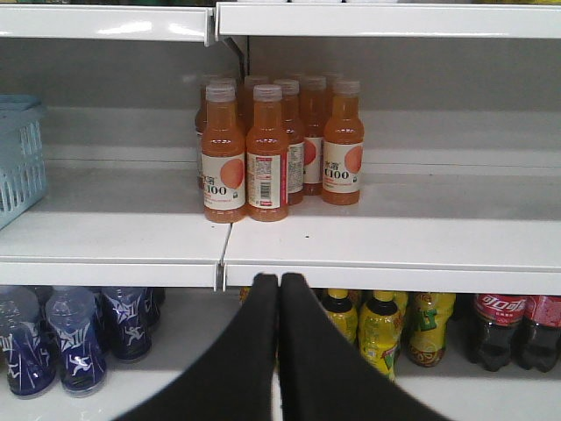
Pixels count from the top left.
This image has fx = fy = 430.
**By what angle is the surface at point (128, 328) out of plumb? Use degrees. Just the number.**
1

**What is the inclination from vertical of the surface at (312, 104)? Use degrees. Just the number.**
13

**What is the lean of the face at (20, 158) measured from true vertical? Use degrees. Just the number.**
5

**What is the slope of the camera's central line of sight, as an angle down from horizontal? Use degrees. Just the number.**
26

